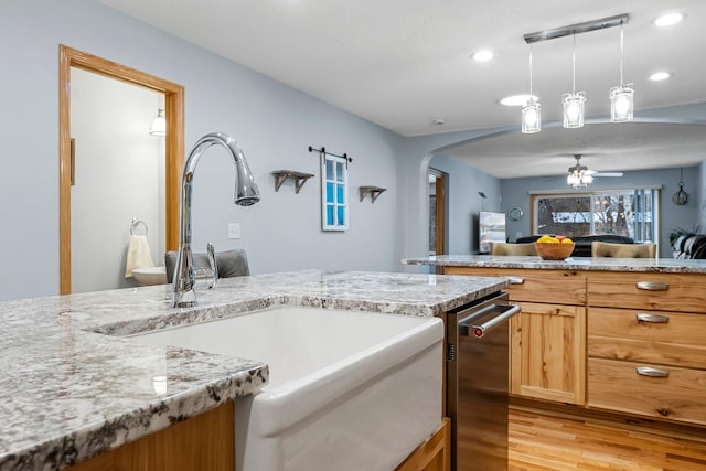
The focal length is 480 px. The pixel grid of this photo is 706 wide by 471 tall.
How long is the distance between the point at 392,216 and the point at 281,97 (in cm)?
212

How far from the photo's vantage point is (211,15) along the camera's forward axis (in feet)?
8.56

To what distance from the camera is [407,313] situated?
1100mm

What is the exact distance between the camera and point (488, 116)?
15.4ft

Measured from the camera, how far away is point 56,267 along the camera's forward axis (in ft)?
7.54

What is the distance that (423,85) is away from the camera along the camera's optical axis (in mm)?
3758

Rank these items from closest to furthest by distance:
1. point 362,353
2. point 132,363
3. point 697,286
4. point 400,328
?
point 132,363, point 362,353, point 400,328, point 697,286

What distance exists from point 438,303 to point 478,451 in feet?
1.81

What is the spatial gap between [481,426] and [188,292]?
3.03 ft

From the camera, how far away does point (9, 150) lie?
213cm

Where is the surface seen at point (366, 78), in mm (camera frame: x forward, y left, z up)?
(3631, -105, 1187)

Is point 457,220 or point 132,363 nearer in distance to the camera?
point 132,363

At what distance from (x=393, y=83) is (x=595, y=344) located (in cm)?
232

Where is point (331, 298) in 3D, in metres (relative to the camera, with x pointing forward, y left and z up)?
(1.21, 0.05, -0.16)

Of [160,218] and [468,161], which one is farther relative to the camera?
[468,161]

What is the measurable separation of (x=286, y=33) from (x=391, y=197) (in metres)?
2.80

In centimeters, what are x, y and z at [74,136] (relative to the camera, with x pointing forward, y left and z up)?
(345, 201, 72)

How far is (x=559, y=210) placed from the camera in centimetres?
1030

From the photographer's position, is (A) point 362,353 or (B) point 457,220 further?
(B) point 457,220

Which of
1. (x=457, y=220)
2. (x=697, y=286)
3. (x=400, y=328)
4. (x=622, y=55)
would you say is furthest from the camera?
(x=457, y=220)

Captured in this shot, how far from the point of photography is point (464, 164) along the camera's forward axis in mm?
7938

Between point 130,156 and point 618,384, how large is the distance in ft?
12.1

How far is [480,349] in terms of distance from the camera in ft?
4.57
